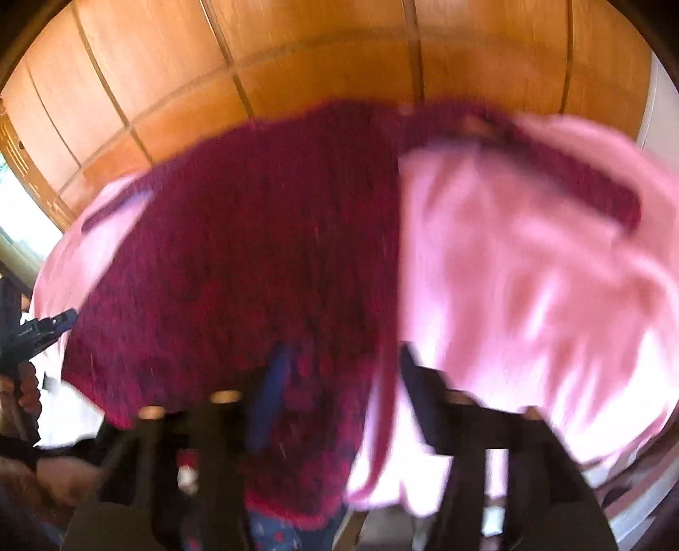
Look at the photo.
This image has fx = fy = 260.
The z-distance from the camera to pixel (390,88) is 41.0 cm.
The depth of pixel (263,211) exceeds that of pixel (529,252) by 5.8 cm.
When the wooden wall at (297,64) and pixel (220,212) are compared by camera distance, the farther is the wooden wall at (297,64).
The range from the camera to pixel (265,225) is 23.3 cm.
Taking depth into account, pixel (529,252) and pixel (220,212) are 31.2 cm apart.
In camera coordinates, pixel (443,76) has a depth of 36.4 cm.
In the real scene, the wooden wall at (297,64) and pixel (265,225) are separated by 40.1 cm, point to point.
The distance between the lens and pixel (326,420) is 13.6 cm.
